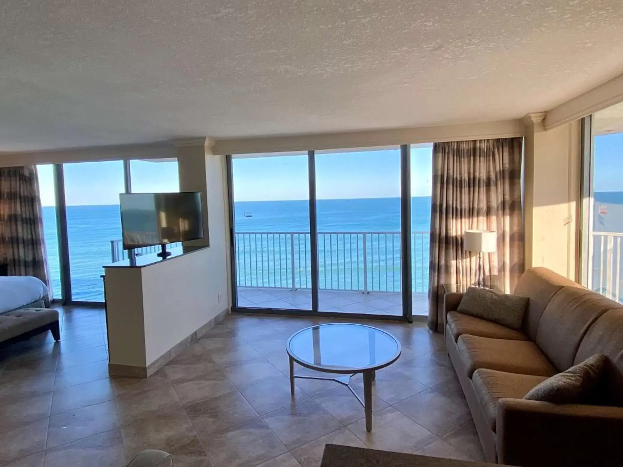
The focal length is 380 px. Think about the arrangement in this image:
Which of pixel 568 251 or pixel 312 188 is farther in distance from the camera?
pixel 312 188

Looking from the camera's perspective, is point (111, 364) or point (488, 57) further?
point (111, 364)

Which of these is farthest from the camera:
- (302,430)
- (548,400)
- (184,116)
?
(184,116)

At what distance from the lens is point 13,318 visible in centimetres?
388

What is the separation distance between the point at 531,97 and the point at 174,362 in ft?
12.7

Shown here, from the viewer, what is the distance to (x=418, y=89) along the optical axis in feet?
8.47

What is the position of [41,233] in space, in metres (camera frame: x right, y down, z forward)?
(-4.06, 0.00, 5.64)

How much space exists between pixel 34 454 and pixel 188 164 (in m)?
3.09

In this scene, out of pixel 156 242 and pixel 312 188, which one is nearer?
pixel 156 242

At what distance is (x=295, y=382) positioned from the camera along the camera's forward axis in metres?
3.22

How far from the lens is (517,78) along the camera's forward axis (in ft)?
7.89

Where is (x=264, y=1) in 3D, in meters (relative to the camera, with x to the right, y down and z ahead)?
(-0.17, -0.83, 1.33)

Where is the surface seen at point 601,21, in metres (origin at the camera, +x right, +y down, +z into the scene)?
(1.23, -0.91, 1.61)

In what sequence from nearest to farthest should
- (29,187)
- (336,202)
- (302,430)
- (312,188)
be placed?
(302,430) < (312,188) < (29,187) < (336,202)

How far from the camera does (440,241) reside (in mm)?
4302

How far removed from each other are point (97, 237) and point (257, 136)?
14.0 ft

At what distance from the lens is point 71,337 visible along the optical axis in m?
4.41

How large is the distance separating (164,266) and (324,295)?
294 centimetres

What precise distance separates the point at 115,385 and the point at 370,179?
154 inches

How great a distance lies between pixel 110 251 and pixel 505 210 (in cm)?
571

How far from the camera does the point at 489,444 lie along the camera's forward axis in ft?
6.76

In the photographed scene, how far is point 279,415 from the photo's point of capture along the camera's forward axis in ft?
9.00

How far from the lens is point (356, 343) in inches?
121
